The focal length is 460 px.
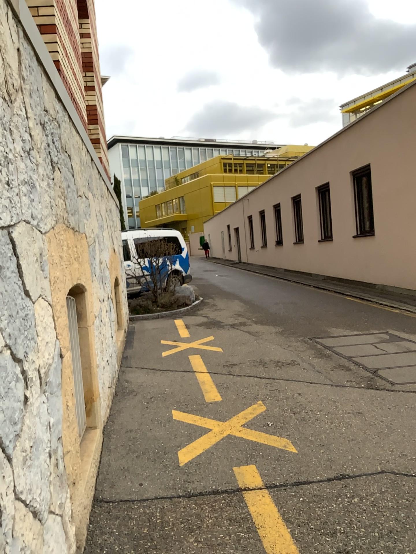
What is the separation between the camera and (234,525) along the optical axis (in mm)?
2332

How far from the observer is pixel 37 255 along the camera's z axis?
1747mm

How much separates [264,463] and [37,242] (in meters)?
2.06

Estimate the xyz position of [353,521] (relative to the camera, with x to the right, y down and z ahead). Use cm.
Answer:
(74, 126, 233)

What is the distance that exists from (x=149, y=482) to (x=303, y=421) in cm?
134

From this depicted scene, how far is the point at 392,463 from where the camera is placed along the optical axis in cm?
287

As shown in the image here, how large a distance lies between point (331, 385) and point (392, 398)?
0.58 m

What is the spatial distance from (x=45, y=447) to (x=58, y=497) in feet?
0.88

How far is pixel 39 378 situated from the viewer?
1740 mm

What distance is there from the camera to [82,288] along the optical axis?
3.12 meters

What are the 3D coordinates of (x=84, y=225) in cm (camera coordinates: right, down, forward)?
(-91, -34, 344)

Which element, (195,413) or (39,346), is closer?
(39,346)

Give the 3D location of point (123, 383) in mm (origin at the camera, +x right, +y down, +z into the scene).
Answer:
(-856, 1150, 4742)

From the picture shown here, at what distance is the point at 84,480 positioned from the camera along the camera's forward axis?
223 centimetres

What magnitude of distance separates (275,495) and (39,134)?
2.24m

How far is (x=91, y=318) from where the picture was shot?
3283 mm

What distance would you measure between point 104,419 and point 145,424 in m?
0.34

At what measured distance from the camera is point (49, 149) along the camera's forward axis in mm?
2260

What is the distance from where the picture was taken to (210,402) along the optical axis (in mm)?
4109
